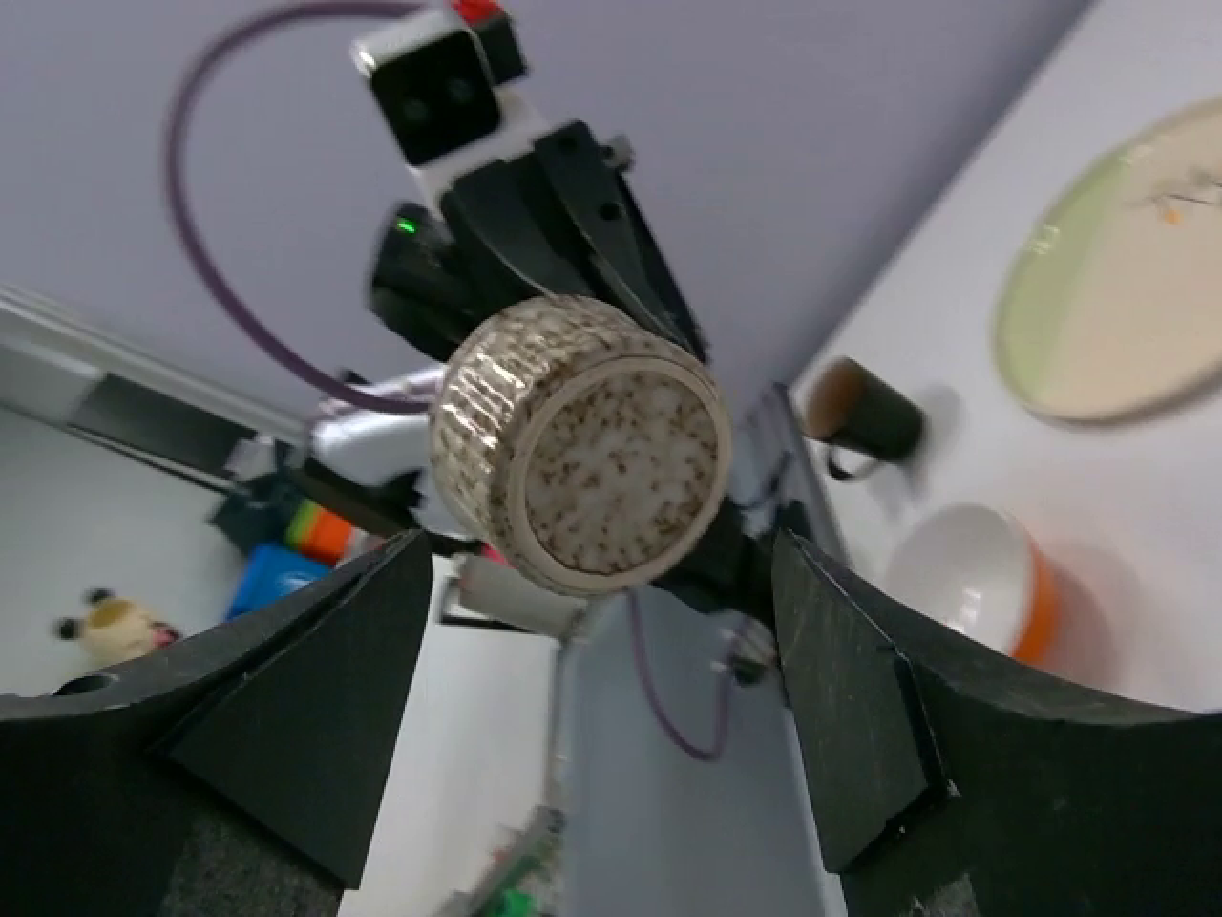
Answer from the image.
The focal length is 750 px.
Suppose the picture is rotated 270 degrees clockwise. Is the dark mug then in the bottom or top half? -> top
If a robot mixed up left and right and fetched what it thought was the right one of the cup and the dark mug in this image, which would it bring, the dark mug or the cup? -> the cup
